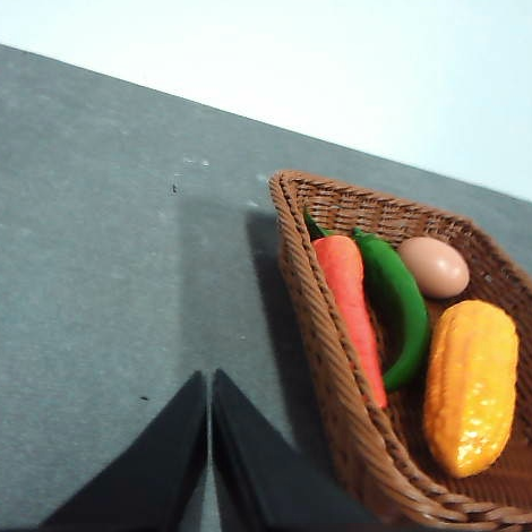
Would moving the gripper left in the camera's view bring it closer to the yellow-orange corn?
Answer: No
Which way, right or left, should a helper shove the yellow-orange corn, as seen by the camera, so the gap between it and the gripper shrinks?
Answer: Left
